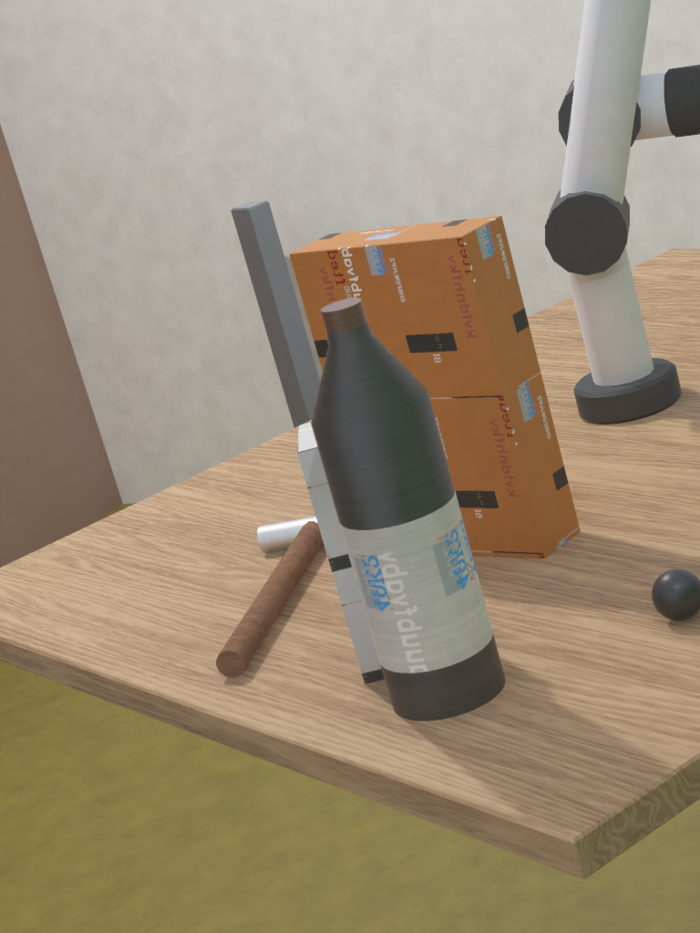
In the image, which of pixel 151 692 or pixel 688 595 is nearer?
pixel 688 595

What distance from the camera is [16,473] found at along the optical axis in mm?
5033

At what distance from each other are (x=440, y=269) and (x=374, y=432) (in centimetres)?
30.0

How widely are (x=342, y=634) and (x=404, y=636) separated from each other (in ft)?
0.757

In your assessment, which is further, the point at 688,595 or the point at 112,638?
the point at 112,638

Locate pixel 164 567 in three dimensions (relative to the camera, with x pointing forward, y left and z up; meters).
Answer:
(1.932, 0.185, -0.100)

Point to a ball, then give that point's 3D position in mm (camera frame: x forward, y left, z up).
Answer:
(676,594), at (1458, -245, -96)

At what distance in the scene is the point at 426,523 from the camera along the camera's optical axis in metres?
1.387

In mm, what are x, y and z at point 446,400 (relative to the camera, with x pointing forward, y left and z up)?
(1676, -83, 57)

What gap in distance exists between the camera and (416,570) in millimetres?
1394

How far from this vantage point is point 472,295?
1610 mm

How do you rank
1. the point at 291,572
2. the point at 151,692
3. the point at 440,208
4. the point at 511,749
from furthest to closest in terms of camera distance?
the point at 440,208 → the point at 291,572 → the point at 151,692 → the point at 511,749

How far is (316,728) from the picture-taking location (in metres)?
1.473

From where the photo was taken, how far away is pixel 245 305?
486.9cm

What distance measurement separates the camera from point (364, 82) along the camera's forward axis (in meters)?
4.436

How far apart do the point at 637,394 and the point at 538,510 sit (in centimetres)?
33.6

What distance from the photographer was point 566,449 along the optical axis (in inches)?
76.45

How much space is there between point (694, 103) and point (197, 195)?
9.894 ft

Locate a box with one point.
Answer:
[463,363]
